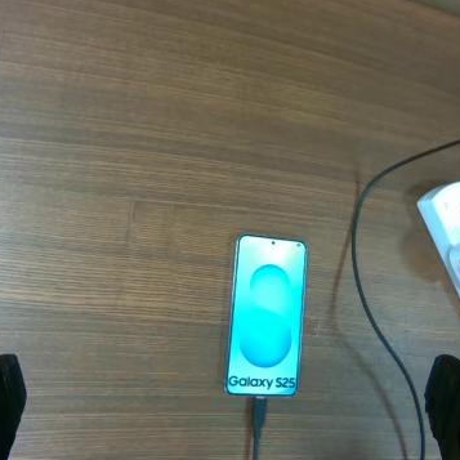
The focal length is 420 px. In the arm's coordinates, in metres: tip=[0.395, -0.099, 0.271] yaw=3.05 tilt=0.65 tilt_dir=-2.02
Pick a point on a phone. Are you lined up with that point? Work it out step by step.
Phone: at (271, 259)
Spot straight below the gripper: (144, 310)
Offset right in the image ≈ 0.116 m
Offset up in the image ≈ 0.049 m
Image right, in the arm's axes = (cos(yaw), sin(yaw)) = (cos(3.05), sin(3.05)) = (-0.996, 0.091)
Image up, in the arm's axes = (-sin(yaw), cos(yaw)) = (-0.091, -0.996)
Move = offset right * image right + offset up * image up = 0.116 * (-0.996, 0.091) + 0.049 * (-0.091, -0.996) = (-0.120, -0.038) m
Target = tip + move = (0.395, -0.099) + (-0.120, -0.038) = (0.275, -0.137) m
Distance to move = sqrt((-0.120)^2 + (-0.038)^2) = 0.126 m
Lined up (within 0.02 m)? 0.126 >= 0.02, so no
